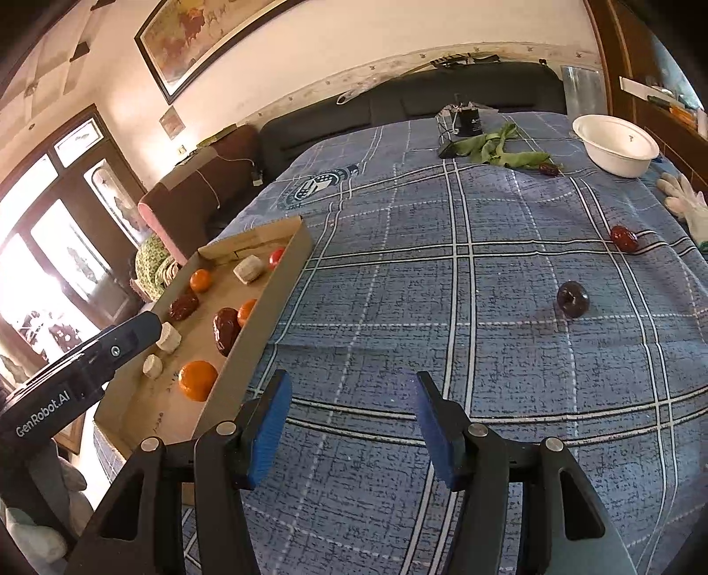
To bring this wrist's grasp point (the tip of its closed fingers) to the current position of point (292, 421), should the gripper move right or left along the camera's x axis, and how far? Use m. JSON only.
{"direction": "left", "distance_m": 0.041}

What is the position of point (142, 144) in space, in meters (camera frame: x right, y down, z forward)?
(-2.305, -1.790, 1.953)

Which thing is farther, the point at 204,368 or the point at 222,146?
the point at 222,146

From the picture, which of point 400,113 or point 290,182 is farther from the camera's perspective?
point 400,113

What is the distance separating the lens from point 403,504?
11.5 centimetres

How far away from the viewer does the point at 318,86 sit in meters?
1.25

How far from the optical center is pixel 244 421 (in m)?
0.08

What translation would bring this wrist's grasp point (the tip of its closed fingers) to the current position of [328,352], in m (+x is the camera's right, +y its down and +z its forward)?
(-0.017, -0.001, 0.074)

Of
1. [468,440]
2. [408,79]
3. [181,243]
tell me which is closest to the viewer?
[468,440]

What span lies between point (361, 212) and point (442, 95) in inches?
43.71

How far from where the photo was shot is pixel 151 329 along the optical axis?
0.12 m

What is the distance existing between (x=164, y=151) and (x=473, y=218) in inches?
122.31

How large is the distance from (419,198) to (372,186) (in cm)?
9.1

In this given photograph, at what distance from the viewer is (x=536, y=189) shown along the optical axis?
226 millimetres

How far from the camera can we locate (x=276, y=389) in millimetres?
99

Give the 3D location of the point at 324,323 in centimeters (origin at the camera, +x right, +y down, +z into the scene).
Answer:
(-2.1, 1.5, 22.5)

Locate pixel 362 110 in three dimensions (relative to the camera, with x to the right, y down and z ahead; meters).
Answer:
(0.064, -0.978, 1.113)

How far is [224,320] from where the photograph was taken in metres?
0.22

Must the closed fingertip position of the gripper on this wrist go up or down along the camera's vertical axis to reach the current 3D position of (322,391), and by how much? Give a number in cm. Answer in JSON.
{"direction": "down", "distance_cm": 2.4}

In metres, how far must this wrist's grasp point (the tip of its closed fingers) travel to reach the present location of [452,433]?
0.06

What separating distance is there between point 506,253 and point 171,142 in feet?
9.79

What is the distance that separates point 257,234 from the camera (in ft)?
1.07

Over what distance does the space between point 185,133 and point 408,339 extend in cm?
273.9

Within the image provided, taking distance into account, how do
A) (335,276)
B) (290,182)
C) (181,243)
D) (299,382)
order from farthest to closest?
1. (181,243)
2. (290,182)
3. (335,276)
4. (299,382)

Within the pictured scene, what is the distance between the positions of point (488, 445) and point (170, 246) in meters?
1.72

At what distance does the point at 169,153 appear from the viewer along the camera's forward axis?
2019 millimetres

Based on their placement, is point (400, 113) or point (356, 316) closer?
point (356, 316)
